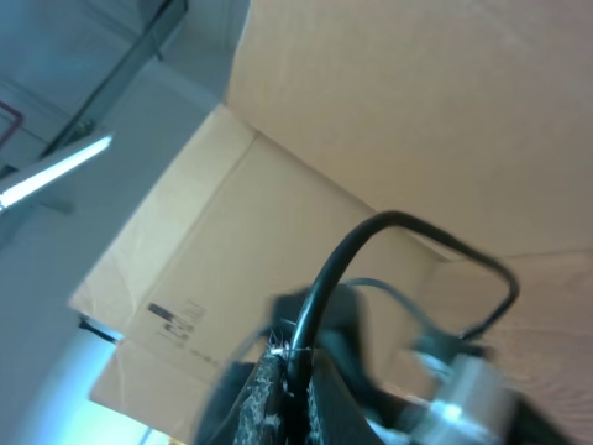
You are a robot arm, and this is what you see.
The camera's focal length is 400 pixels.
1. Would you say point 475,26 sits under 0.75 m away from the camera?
yep
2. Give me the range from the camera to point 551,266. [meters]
Its depth is about 0.784 m.
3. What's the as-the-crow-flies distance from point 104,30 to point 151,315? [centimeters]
Just about 381.4 cm.
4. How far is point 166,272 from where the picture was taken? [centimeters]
I'd estimate 102.7 cm.
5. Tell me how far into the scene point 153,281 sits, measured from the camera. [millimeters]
Roughly 1016 mm.
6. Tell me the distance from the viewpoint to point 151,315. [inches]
It's 39.4 in away.
